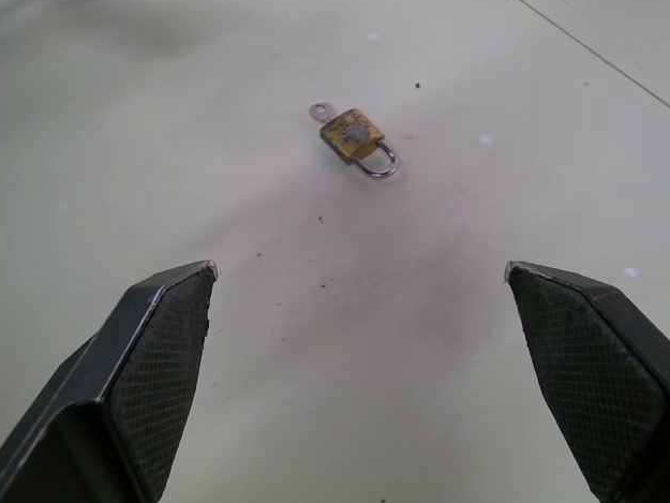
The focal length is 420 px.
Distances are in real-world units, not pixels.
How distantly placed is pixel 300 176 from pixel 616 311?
166 mm

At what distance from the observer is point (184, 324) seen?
0.268ft

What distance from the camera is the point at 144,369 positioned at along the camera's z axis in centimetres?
6.5

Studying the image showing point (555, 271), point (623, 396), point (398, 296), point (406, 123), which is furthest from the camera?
point (406, 123)

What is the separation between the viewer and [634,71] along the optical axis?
0.249m

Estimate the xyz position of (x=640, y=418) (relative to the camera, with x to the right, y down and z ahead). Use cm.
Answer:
(4.4, 2.4, 6.1)

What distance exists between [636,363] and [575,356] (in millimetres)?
14

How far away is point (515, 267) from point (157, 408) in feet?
0.271

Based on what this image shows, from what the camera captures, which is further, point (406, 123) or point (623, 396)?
point (406, 123)

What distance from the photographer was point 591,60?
9.96 inches

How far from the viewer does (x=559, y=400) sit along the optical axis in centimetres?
8.2

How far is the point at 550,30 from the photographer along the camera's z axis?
264 millimetres

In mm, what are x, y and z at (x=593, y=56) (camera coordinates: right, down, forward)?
(156, -118, 254)

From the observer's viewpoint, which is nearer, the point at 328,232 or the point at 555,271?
the point at 555,271

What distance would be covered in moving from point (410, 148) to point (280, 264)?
9.3cm

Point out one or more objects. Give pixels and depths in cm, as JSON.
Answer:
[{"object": "padlock", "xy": [356, 134], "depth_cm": 21.6}]

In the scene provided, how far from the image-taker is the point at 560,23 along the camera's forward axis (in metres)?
0.268

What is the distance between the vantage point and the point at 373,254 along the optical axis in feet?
0.637
